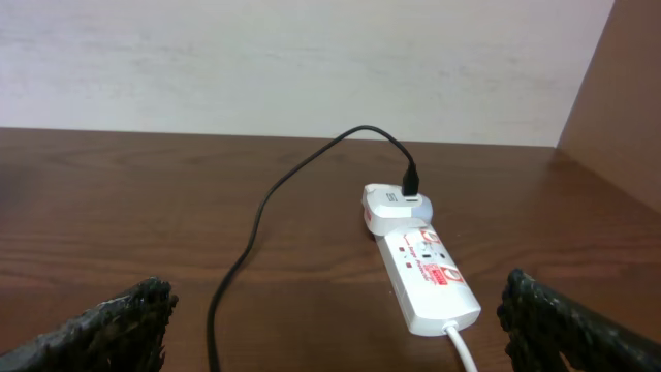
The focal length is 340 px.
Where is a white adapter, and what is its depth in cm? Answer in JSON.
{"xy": [439, 305], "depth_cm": 27.6}
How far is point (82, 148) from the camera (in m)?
0.524
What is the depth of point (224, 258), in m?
0.341
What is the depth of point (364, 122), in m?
0.628
